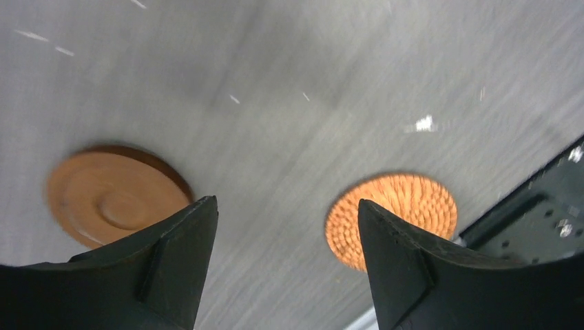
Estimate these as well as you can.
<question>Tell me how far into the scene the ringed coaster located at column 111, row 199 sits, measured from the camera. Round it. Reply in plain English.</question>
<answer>About 9in.</answer>
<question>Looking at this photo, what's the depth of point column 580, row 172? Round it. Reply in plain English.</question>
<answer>Close to 9in.</answer>
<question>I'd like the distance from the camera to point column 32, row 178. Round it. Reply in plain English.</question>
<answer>About 9in.</answer>
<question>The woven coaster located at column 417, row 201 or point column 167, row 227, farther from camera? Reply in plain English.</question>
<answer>The woven coaster located at column 417, row 201, I'd say.</answer>
